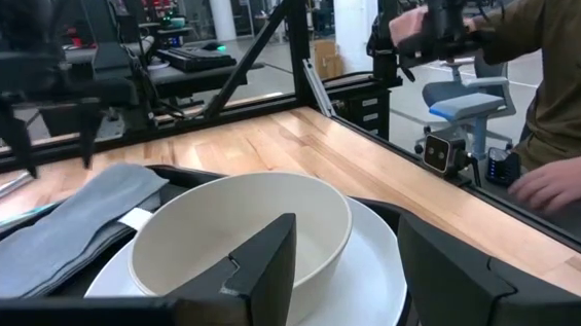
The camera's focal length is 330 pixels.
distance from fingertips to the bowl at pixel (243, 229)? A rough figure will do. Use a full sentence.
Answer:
The Euclidean distance from the gripper fingertips to the bowl at pixel (243, 229) is 242 mm.
